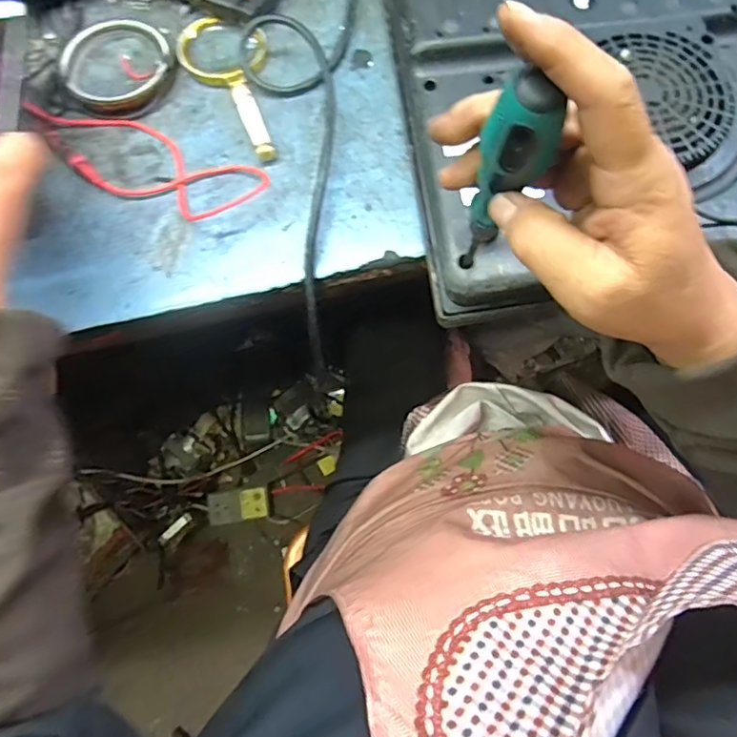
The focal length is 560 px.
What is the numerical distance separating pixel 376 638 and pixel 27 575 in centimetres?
17.3

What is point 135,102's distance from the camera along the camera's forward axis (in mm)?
459

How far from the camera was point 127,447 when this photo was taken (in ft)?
3.986

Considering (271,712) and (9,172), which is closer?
(271,712)

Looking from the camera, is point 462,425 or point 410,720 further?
point 462,425

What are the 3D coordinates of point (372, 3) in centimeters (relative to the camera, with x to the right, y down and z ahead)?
(0.3, -32.5, 46.3)

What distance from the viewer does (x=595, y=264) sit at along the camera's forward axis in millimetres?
216

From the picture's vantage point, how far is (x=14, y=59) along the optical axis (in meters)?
0.385

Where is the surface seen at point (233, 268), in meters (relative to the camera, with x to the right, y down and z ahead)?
(-0.096, -0.075, 0.418)

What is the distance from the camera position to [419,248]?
0.405 m

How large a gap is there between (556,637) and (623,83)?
0.216 m

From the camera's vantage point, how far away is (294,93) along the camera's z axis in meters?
0.449

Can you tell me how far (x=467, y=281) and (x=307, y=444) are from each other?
2.829 ft

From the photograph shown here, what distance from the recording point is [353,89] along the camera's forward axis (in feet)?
1.460

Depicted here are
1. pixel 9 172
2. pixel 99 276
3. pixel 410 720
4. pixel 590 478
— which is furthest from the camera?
pixel 99 276

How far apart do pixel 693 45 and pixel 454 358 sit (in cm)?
80.3

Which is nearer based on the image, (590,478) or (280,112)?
(590,478)

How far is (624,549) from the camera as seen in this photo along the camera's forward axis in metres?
0.272

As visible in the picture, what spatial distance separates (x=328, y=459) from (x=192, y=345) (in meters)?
0.351

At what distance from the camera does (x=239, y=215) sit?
42.4 cm

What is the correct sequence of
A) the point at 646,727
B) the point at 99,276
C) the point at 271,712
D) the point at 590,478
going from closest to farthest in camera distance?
1. the point at 646,727
2. the point at 271,712
3. the point at 590,478
4. the point at 99,276

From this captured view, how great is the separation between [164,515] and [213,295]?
35.16 inches

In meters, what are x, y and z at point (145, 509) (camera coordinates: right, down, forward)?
(-0.391, 0.243, 1.123)
